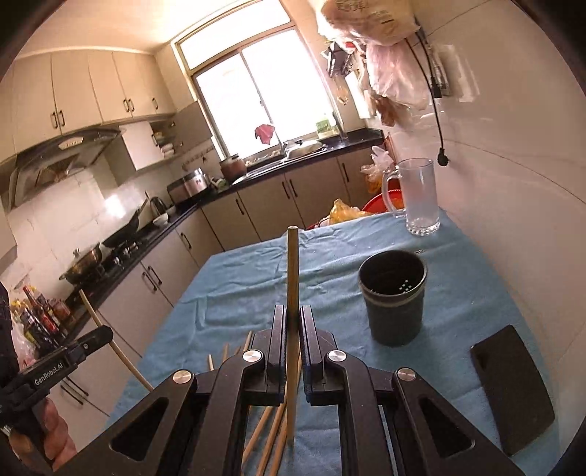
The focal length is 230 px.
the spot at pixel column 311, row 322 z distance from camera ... 0.10 m
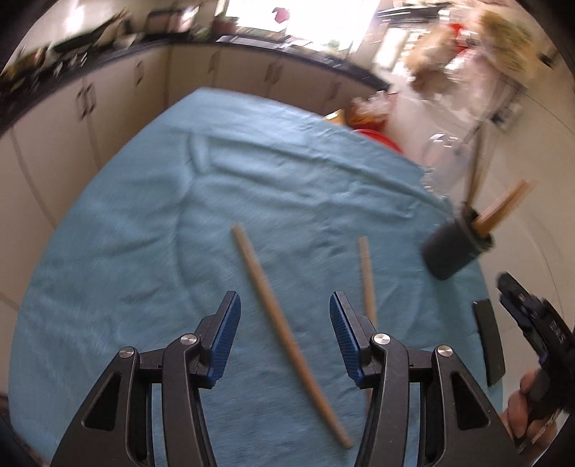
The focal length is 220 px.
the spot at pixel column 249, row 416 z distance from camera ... 0.12 m
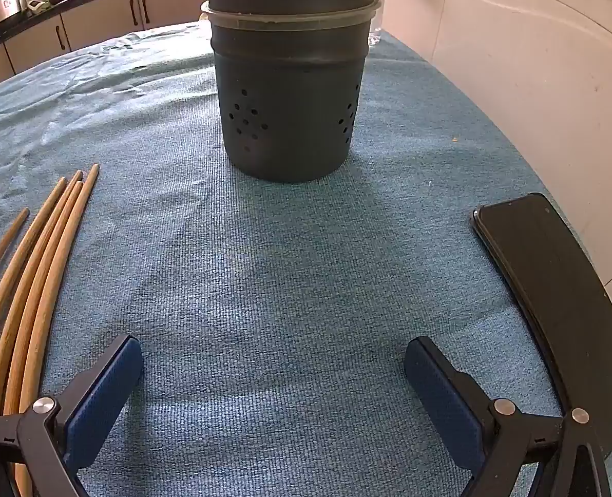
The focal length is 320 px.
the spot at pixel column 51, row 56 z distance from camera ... 0.88 m
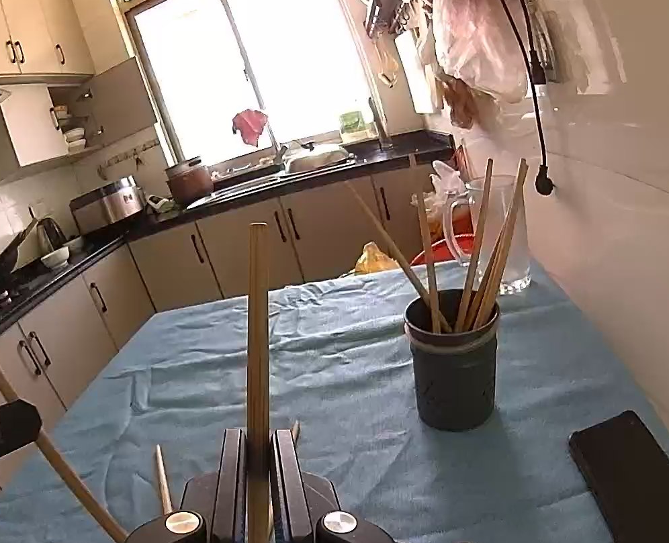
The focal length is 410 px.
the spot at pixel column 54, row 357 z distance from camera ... 1.11 m
